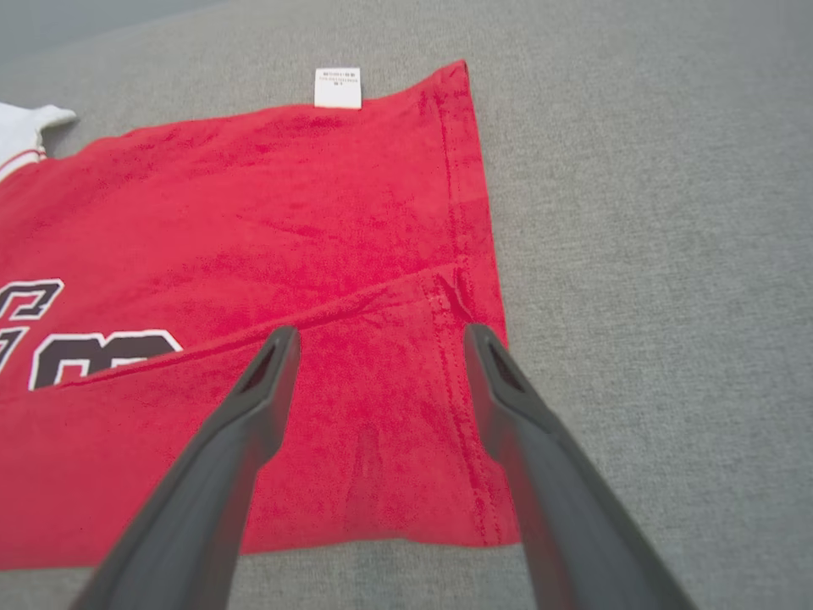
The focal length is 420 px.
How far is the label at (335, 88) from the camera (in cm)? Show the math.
Real span ≈ 2.6 cm
Opposite edges: (314, 88), (361, 88)
Apparent span = 361 - 314 = 47 px
Distance from the camera = focal length × real span / apparent span = 420 × 2.6 / 47 = 23.2 cm
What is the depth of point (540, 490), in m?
0.068
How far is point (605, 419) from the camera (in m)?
0.157
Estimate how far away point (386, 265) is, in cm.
19.2
